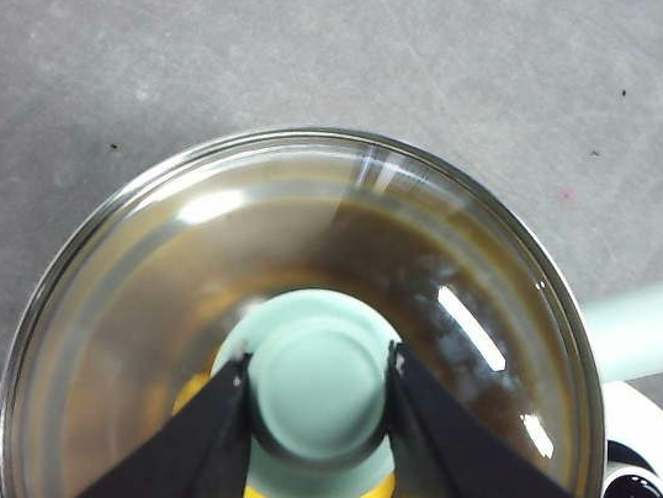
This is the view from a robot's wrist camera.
**farther from camera: the lid seen at [224, 257] than the spot at [9, 122]?**
no

**Estimate the distance between the camera and the spot at [208, 293]. Give it in inches.**
6.5 inches

**How far away from the viewer does the spot at [75, 244] sit in inches?**
6.0 inches

**Tell me the distance between the spot at [0, 51] and the lid seen at [224, 257]. Give it in inches.**
10.9 inches

**Need depth of the spot at [0, 51] from the camera. Give it in inches.**
13.4 inches

**Compare the spot at [569, 38] with the spot at [525, 324]: which one is closer to the camera?**
the spot at [525, 324]

**Say how far the spot at [525, 324] is from the spot at [569, 38]. Give it in inches.**
11.4 inches

